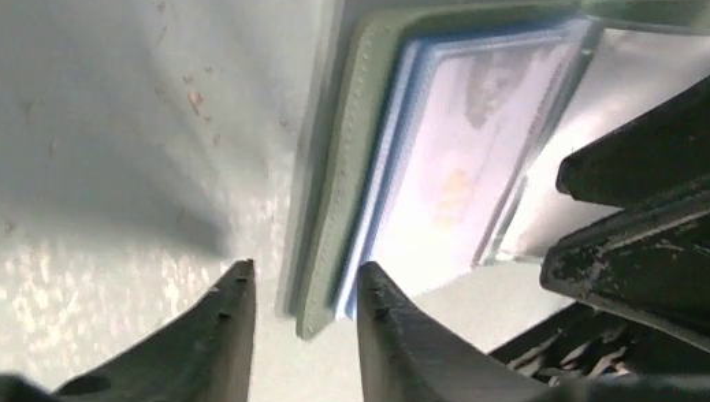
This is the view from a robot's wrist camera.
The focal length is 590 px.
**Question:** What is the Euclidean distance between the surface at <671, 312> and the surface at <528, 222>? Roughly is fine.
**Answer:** 87 mm

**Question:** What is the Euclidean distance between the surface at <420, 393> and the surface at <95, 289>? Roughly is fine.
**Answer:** 86 mm

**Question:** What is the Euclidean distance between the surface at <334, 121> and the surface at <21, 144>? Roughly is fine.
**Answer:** 69 mm

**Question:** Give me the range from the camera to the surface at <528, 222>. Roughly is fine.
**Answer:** 228 mm

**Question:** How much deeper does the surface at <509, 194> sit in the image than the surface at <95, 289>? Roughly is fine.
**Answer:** 74 mm

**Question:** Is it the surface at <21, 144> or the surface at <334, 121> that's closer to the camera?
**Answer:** the surface at <21, 144>

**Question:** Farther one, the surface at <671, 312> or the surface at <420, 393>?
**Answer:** the surface at <671, 312>

